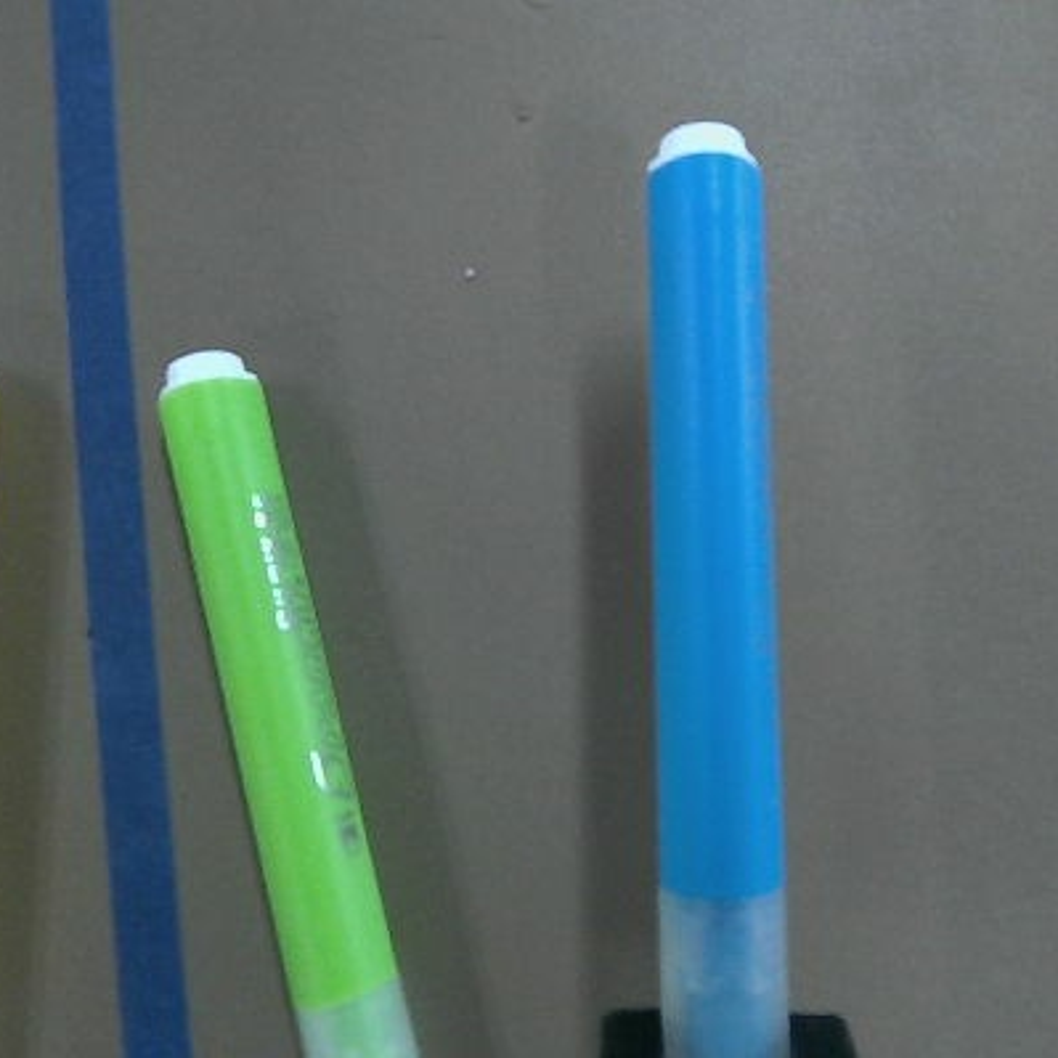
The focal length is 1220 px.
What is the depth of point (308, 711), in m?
0.18
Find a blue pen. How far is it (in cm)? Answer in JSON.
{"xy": [717, 584], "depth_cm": 14.4}
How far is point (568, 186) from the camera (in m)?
0.20
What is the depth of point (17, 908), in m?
0.18
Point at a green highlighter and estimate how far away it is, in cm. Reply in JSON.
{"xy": [279, 690], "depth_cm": 17.5}
